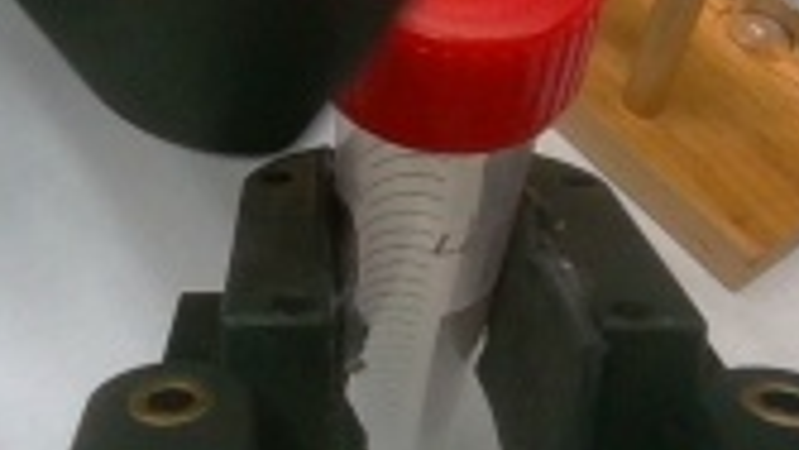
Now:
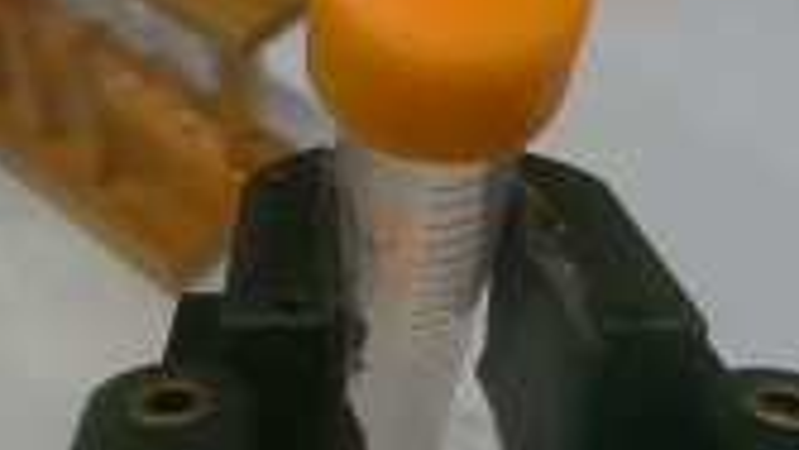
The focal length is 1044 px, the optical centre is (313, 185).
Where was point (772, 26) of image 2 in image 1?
out of view
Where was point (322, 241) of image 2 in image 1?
on the gripper
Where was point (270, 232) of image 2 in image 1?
on the gripper
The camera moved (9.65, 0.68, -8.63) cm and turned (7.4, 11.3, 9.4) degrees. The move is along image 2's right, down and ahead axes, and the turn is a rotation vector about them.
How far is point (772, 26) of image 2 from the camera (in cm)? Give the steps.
Match in image 1: out of view, so can't triangulate
Depth by eye ≈ 44.1 cm
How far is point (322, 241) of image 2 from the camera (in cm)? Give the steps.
Match in image 1: it moves with the camera, so can't triangulate
Depth by eye ≈ 8.4 cm
